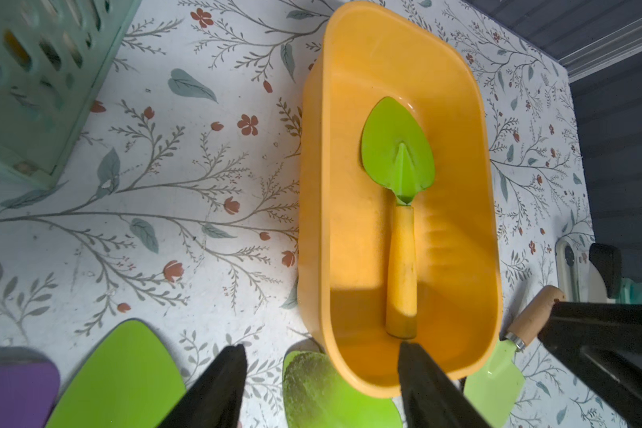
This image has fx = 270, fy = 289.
jaw tips to the shallow yellow-orange plastic storage box at x=381, y=58 forward along the tool axis (cm)	21.3
gripper line-up move for the shallow yellow-orange plastic storage box at x=381, y=58 (cm)	5.8 right / 9.0 up
